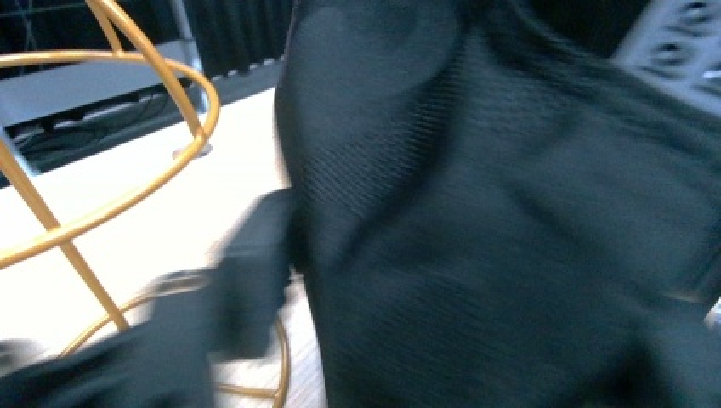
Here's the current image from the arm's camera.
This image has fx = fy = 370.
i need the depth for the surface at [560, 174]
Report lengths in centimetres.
~6.7 cm.

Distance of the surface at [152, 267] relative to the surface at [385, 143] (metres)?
~0.306 m.

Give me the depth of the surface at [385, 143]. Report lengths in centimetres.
~7.8 cm.

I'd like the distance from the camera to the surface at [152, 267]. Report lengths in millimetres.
~313 mm.

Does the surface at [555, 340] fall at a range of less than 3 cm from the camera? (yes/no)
No.

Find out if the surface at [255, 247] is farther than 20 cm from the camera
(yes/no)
No.

